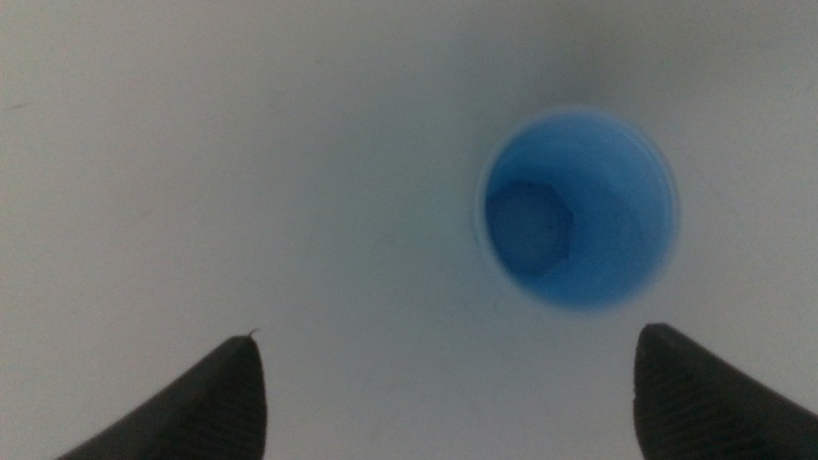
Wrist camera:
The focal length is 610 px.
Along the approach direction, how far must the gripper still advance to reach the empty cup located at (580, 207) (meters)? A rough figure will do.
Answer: 0.15 m.
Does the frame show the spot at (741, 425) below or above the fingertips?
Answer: Below.
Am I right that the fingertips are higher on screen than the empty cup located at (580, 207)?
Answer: No.
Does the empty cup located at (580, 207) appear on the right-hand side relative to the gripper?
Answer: Yes.
